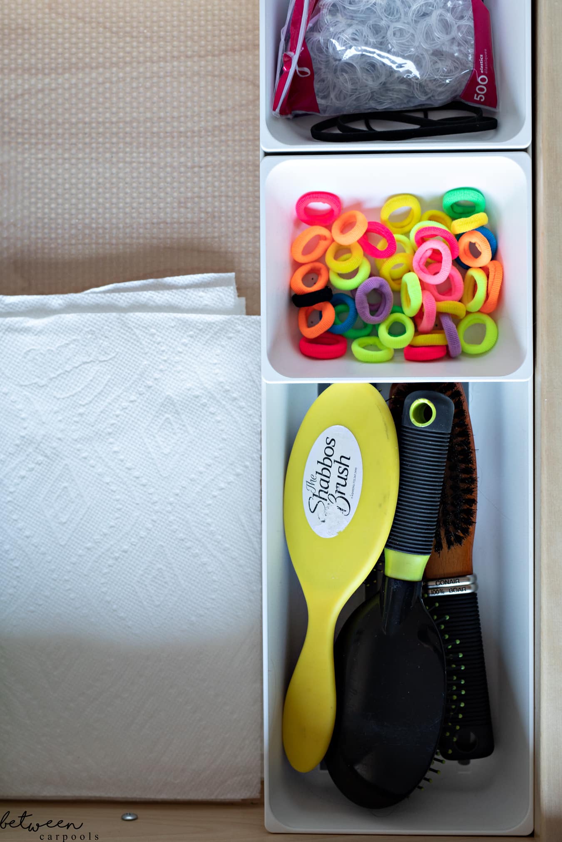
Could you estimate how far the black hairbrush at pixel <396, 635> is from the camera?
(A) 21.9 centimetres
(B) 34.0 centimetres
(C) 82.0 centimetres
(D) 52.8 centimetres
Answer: D
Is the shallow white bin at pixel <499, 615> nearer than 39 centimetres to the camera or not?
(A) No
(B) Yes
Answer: A
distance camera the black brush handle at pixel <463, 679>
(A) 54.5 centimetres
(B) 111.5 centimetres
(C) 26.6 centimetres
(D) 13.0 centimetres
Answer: A
